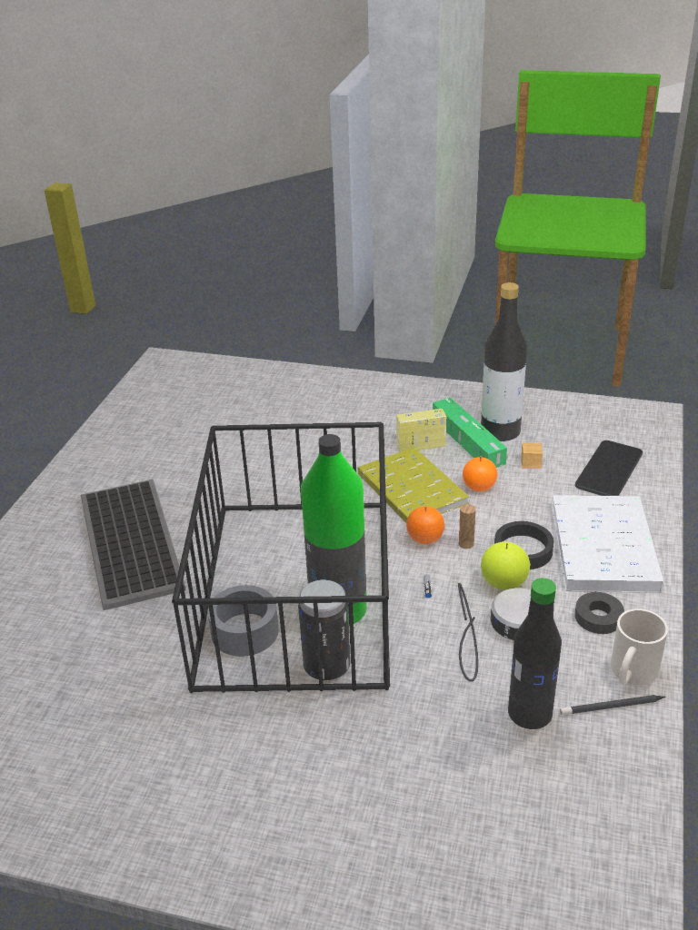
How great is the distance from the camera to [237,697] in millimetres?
1406

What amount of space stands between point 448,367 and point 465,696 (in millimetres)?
2039

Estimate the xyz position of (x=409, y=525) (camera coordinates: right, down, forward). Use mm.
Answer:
(99, 99, 1640)

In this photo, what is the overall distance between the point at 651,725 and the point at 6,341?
9.407 feet

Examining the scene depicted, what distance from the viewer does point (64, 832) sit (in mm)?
1240

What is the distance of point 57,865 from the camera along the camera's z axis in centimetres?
120.3

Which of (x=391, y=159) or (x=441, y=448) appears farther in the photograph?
(x=391, y=159)

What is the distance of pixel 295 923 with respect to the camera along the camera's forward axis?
1.134 meters

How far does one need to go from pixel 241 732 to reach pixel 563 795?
0.428 meters

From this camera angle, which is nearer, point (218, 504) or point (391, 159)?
point (218, 504)

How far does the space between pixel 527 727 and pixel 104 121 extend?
3634mm

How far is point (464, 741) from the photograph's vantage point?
1.332 m

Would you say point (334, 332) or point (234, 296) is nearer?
point (334, 332)

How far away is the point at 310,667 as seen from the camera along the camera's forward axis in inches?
55.67

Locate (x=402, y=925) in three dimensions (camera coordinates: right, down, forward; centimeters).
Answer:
(6.0, 51.7, 112.7)

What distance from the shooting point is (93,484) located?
1827 millimetres

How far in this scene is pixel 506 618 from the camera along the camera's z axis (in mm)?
1465
